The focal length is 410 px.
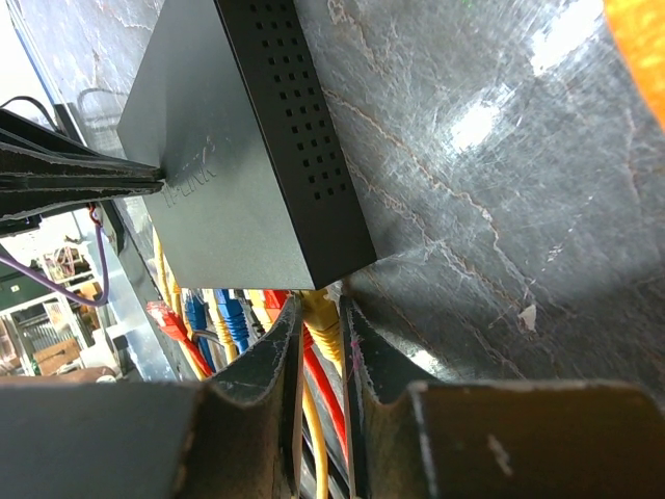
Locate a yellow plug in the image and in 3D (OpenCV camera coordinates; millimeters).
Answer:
[319, 331], at (-4, 29, 146)

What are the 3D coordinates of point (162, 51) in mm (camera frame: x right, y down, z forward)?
(-59, -70, 142)

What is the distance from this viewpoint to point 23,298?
324.2 centimetres

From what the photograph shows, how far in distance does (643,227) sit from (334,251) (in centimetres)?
7.4

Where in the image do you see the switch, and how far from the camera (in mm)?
(223, 177), 140 mm

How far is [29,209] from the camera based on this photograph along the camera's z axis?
157mm

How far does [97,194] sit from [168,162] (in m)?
0.033

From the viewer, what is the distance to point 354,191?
12.7cm

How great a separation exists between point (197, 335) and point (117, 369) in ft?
2.534

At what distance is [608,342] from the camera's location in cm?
8.2

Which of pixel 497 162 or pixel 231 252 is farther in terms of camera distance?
pixel 231 252

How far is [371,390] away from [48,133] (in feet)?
0.646

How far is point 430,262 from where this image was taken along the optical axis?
11.3cm

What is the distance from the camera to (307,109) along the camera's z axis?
119mm

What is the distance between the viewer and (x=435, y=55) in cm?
9.0

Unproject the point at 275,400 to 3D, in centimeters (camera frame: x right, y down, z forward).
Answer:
(-0.9, 2.3, 6.3)

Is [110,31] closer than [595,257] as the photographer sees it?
No

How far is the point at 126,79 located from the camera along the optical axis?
0.882ft

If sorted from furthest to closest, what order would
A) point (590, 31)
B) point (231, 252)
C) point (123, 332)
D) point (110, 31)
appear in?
point (123, 332)
point (110, 31)
point (231, 252)
point (590, 31)
